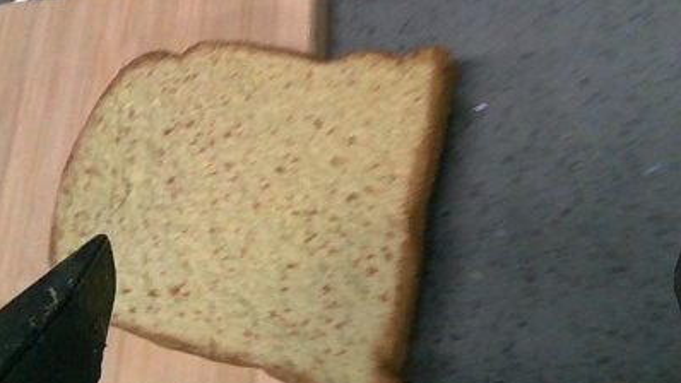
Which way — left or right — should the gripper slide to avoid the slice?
right
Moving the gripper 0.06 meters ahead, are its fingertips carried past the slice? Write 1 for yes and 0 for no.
0
